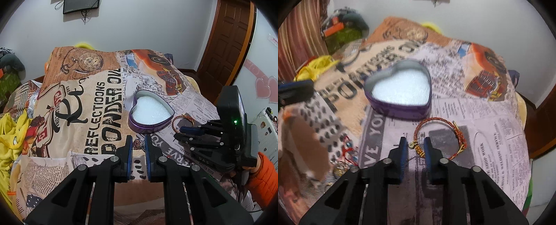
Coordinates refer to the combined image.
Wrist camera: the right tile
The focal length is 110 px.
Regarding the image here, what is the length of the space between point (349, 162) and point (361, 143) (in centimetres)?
2.9

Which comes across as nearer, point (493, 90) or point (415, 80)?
point (415, 80)

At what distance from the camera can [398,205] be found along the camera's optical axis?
0.077 meters

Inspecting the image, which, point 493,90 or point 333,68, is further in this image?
point 493,90

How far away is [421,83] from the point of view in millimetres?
154

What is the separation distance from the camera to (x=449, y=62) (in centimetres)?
21.9

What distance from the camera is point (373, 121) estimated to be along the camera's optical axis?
0.145 m

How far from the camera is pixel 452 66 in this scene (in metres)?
0.217

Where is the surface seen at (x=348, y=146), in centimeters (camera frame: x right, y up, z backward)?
(-8.3, -4.2, -11.6)

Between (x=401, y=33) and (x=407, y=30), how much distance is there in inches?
1.27

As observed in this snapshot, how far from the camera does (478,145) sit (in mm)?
118

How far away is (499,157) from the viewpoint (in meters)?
0.104

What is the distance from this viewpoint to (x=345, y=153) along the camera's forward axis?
10.9cm

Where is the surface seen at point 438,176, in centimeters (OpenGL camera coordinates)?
(1.8, -4.4, -6.5)

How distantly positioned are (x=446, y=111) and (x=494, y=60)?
485 millimetres

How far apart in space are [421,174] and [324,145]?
13.2 cm

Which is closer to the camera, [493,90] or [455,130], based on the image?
[455,130]
